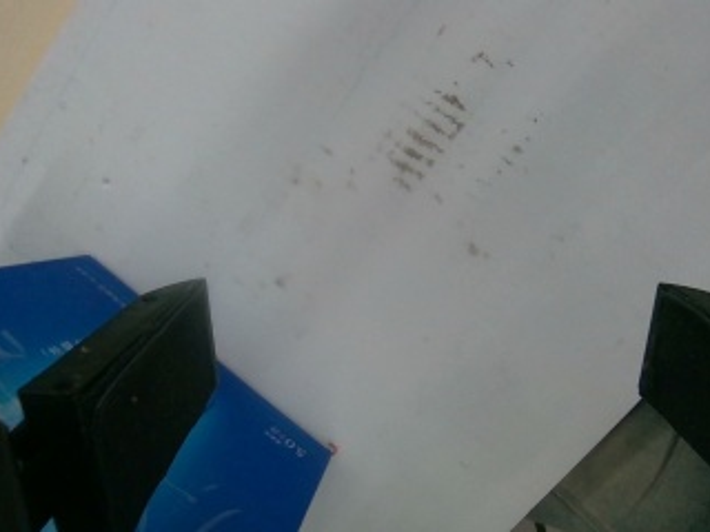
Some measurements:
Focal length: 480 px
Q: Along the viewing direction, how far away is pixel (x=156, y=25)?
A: roughly 35.5 cm
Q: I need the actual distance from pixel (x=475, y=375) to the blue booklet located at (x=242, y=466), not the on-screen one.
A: roughly 17.1 cm
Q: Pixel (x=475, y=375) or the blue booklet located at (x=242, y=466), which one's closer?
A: the blue booklet located at (x=242, y=466)
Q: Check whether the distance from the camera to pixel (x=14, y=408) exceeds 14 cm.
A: yes
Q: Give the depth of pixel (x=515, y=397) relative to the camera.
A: roughly 34.8 cm
